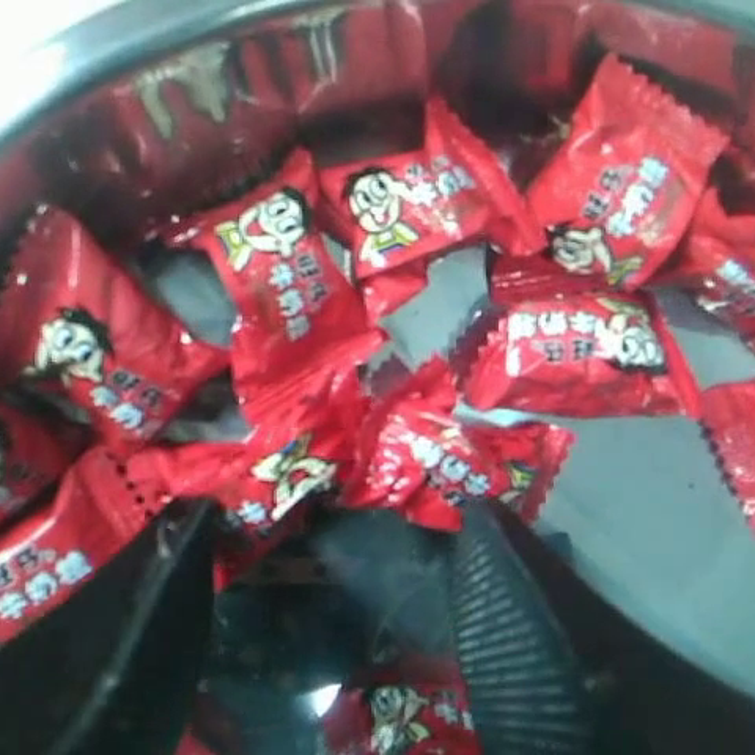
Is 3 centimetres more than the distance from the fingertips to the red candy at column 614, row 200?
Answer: Nope.
